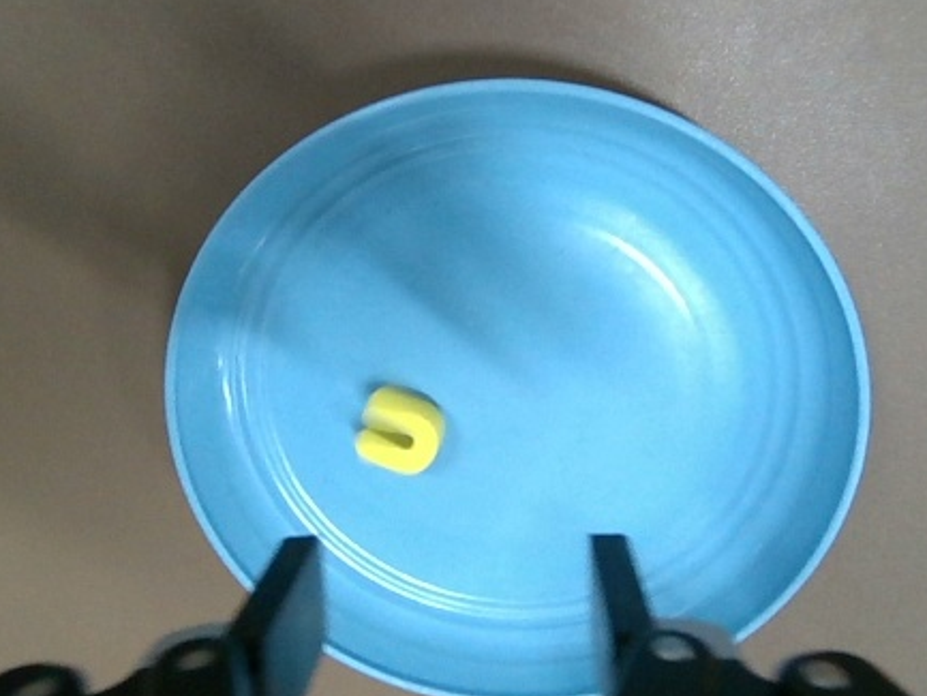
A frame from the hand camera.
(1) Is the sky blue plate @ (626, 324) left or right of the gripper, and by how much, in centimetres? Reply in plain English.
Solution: Roughly 4.5 cm right.
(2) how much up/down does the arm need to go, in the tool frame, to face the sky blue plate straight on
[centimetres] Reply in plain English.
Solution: A correction of 3.5 cm up.
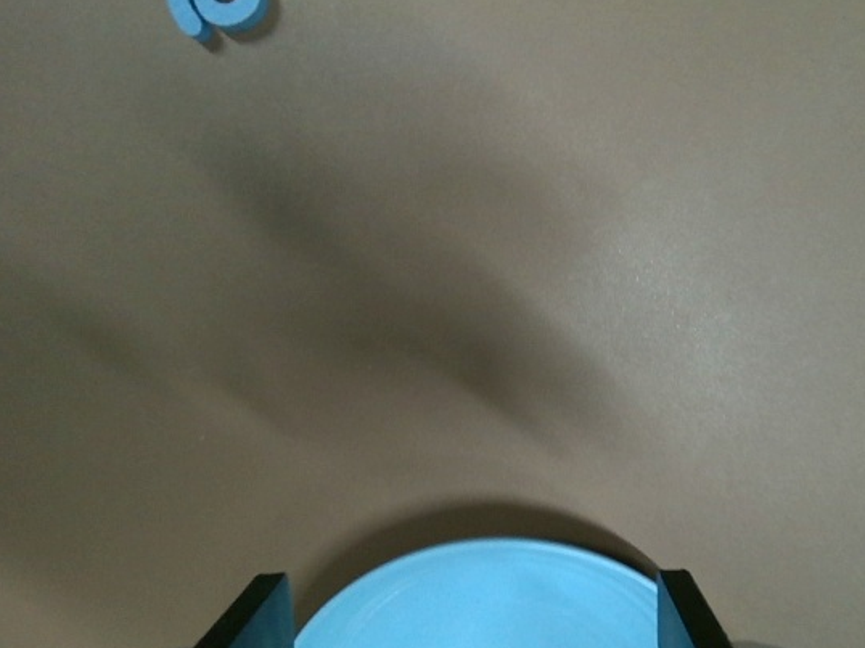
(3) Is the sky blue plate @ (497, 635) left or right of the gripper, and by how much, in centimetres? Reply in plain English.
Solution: Roughly 0.4 cm right.
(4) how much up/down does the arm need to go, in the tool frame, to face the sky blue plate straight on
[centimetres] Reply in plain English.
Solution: A correction of 6.9 cm down.
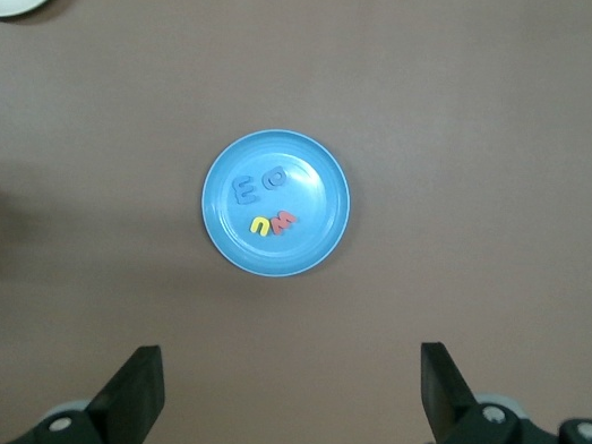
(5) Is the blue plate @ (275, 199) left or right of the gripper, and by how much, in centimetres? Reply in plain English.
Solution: Roughly 4.8 cm left.
